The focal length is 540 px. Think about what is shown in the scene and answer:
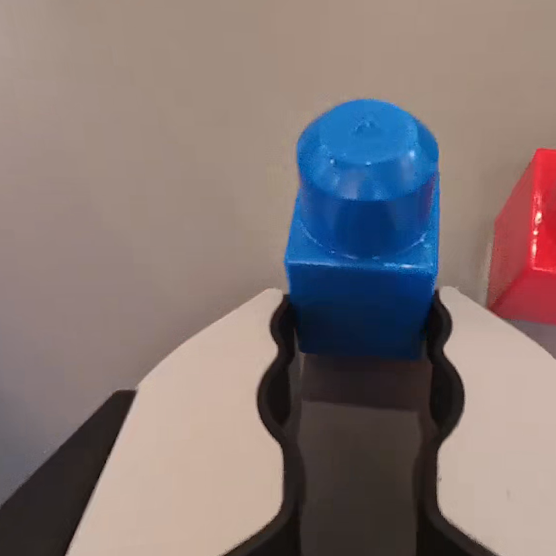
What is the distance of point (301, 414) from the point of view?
14.6cm

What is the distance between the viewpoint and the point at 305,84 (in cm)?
18.1

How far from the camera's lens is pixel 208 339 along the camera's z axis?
0.11 metres

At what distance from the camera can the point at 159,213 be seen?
172 millimetres

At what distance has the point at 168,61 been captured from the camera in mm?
190

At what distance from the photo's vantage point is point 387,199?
3.78 inches

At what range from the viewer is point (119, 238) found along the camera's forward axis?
0.561 ft

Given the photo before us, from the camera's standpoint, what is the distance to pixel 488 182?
0.16 m

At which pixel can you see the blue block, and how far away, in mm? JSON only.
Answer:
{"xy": [363, 241], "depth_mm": 104}
